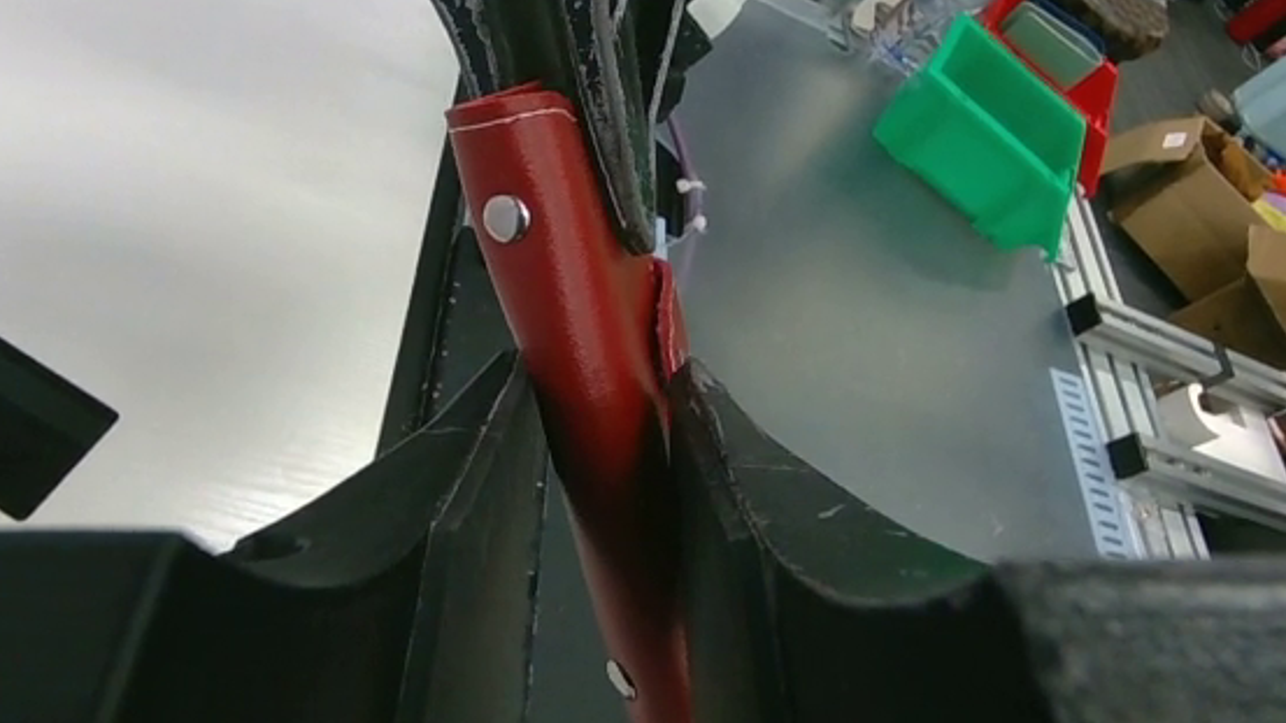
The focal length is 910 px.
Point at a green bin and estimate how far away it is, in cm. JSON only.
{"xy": [994, 140], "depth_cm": 68.1}
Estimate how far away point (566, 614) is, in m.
0.411
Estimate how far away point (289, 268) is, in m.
0.441
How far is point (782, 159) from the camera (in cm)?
67.4
